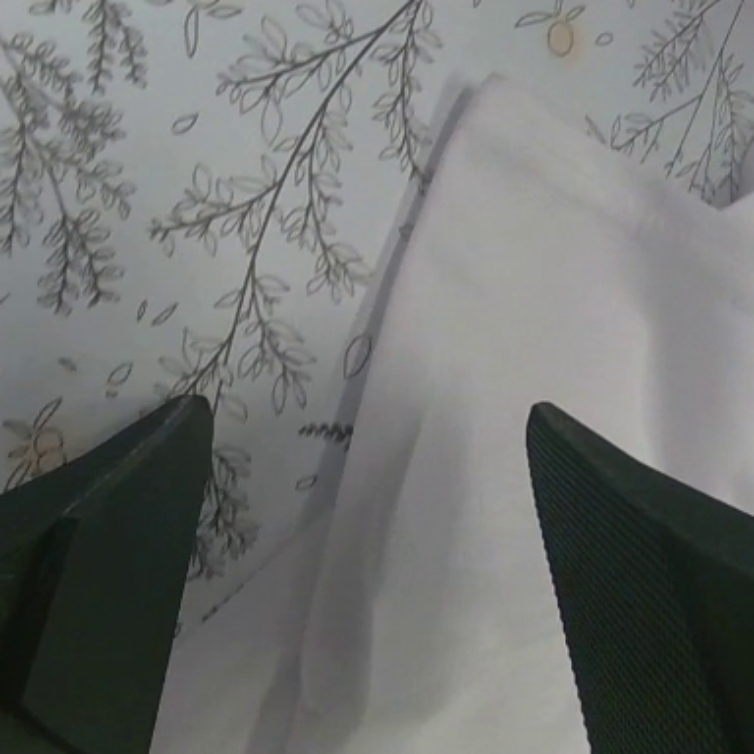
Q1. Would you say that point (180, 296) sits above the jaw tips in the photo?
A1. Yes.

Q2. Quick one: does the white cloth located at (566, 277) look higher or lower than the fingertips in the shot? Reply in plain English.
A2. The white cloth located at (566, 277) is higher in the shot.

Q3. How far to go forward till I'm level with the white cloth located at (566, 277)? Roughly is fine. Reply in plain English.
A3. The axial distance from the jaws to the white cloth located at (566, 277) is 52 millimetres.

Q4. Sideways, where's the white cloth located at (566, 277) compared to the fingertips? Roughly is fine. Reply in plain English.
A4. In the left-right direction, the white cloth located at (566, 277) is displaced from the claw by 51 millimetres to the right.

